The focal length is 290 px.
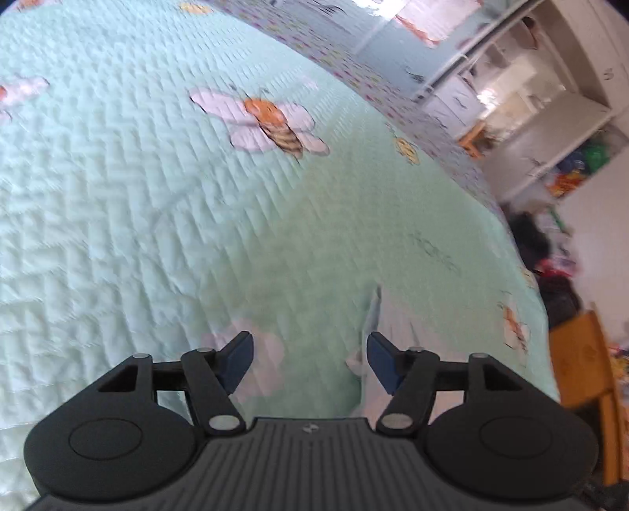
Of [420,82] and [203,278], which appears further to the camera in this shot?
[420,82]

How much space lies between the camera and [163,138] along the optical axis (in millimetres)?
223

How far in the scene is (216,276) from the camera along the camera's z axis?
19.7 cm

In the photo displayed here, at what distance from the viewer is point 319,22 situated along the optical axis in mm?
1550

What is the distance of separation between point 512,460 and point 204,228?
0.220 meters

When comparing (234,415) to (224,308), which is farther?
(224,308)

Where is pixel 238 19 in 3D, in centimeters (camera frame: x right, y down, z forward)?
(-20.0, -69.9, 58.9)

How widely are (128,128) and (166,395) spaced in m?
0.215

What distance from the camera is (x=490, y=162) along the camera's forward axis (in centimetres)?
232.2

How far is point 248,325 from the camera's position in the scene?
7.61 inches

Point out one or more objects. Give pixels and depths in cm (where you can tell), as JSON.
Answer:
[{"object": "pale white garment", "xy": [397, 318]}, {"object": "orange wooden cabinet", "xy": [582, 353]}, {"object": "mint quilted bedspread", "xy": [157, 196], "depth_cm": 19.3}]

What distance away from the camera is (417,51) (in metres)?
1.645

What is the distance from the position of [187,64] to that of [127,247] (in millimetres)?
307

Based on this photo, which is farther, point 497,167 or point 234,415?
point 497,167

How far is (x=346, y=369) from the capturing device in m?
0.220

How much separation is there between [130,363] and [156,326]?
69mm

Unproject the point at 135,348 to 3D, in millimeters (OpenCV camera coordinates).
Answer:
(-95, 45, 136)

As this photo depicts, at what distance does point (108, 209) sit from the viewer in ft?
0.523
